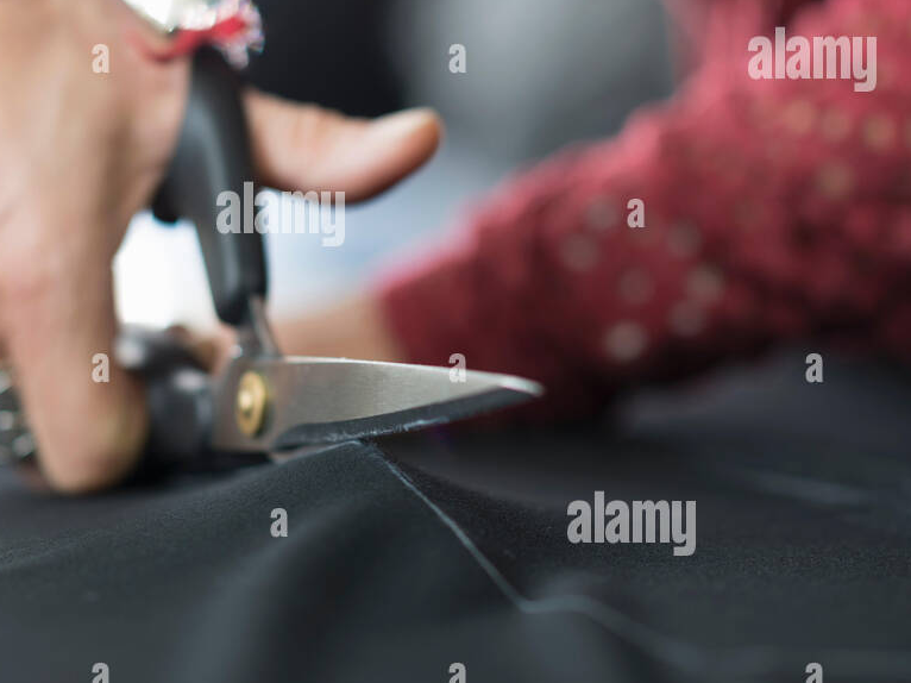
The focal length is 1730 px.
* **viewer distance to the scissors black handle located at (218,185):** 41.6 centimetres
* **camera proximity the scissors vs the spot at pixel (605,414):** the scissors
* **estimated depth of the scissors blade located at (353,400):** 36.5 centimetres
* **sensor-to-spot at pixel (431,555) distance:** 31.1 centimetres
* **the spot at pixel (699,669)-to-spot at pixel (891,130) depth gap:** 17.9 centimetres
